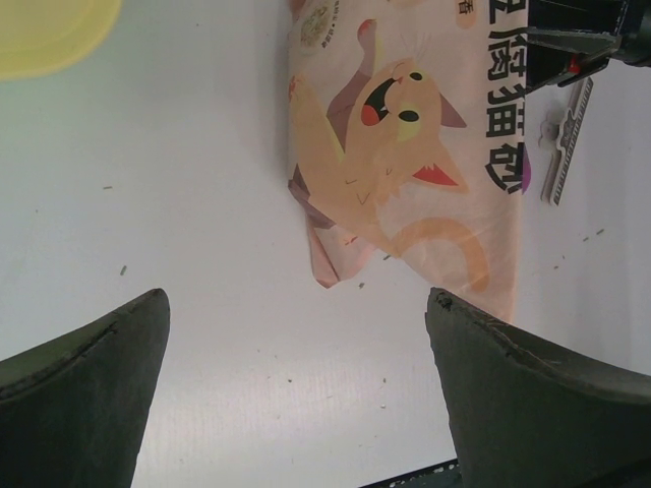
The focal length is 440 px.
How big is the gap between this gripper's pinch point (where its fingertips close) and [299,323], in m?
0.233

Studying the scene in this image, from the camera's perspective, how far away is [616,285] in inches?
20.56

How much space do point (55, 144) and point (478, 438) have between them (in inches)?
12.86

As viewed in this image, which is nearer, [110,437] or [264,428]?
[110,437]

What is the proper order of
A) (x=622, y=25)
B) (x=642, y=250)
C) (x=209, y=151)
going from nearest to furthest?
1. (x=622, y=25)
2. (x=209, y=151)
3. (x=642, y=250)

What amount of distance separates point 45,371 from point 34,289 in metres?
0.273

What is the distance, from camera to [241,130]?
35.5 centimetres

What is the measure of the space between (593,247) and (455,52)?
0.371 m

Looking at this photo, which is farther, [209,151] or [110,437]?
[209,151]

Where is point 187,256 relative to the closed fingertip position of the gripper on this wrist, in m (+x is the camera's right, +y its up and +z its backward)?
(-0.099, 0.008, -0.192)

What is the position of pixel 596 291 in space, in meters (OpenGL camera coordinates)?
(0.307, -0.054, -0.510)

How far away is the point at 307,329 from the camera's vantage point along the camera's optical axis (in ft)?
1.246

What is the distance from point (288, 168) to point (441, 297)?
0.255m

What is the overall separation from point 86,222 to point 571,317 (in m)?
0.493

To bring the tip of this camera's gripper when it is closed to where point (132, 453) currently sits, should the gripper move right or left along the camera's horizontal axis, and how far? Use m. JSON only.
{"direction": "left", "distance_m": 0.042}

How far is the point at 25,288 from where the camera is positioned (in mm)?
298

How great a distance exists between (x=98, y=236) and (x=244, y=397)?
6.82 inches

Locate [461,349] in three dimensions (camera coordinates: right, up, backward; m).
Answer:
(0.036, -0.028, -0.119)

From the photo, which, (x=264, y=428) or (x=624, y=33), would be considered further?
(x=264, y=428)

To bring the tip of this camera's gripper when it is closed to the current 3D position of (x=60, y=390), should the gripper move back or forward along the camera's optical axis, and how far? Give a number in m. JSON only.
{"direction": "back", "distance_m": 0.069}

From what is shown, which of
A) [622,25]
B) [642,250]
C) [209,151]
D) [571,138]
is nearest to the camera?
[622,25]

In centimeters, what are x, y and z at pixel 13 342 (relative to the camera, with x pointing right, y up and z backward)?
(-22.2, -7.0, -29.6)

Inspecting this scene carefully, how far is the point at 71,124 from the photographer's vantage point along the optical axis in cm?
30.7

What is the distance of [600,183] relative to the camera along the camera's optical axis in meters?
0.509

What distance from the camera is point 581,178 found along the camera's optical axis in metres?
0.498

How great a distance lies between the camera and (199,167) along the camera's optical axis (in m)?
0.343

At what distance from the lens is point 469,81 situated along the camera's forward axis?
23.6 cm
